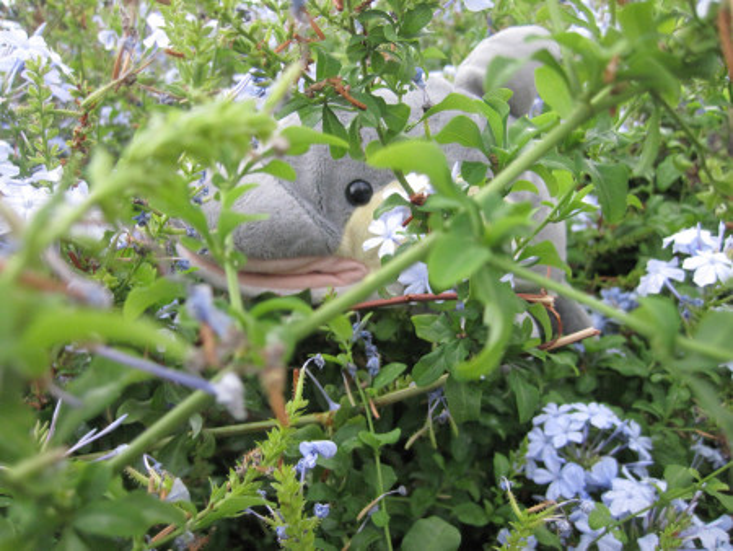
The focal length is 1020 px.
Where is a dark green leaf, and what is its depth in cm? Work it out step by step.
Location: (127, 515)
Endpoints: (74, 520), (183, 512)
Apparent size = sqrt((183 - 74)**2 + (520 - 512)**2) = 109 px
Real size ~ 3.6 cm
Depth = focal length * real size / apparent size = 1020 * 3.6 / 109 = 33.7 cm
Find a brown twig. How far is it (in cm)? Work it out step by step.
Location: (337, 90)
Endpoints: (313, 83), (365, 106)
Apparent size = sqrt((365 - 313)**2 + (106 - 83)**2) = 57 px
Real size ~ 2.5 cm
Depth = focal length * real size / apparent size = 1020 * 2.5 / 57 = 44.7 cm
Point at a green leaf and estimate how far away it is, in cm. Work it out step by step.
Location: (92, 331)
Endpoints: (23, 335), (183, 341)
Apparent size = sqrt((183 - 23)**2 + (341 - 335)**2) = 160 px
Real size ~ 4.3 cm
Depth = focal length * real size / apparent size = 1020 * 4.3 / 160 = 27.4 cm
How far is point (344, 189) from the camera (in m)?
0.620
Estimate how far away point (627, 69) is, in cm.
33.4
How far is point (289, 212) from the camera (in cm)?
59.8
